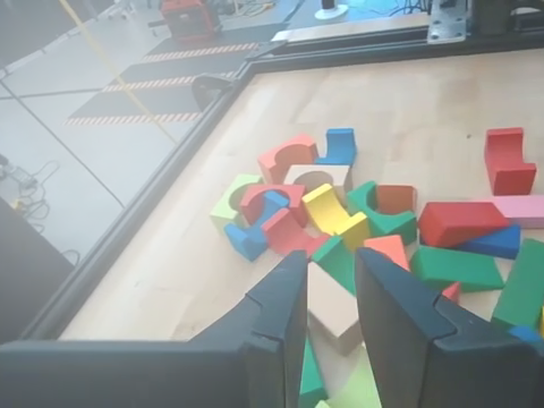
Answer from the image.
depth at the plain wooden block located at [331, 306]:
0.250 meters.
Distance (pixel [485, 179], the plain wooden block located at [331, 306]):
0.199 meters.
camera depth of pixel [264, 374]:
0.049 meters.
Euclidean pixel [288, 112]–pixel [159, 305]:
0.311 meters.
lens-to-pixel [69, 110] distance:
3.350 meters.
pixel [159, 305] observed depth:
0.334 meters.
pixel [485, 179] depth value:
0.328 meters.
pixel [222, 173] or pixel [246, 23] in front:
Pixel [222, 173].
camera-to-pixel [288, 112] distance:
0.517 meters.
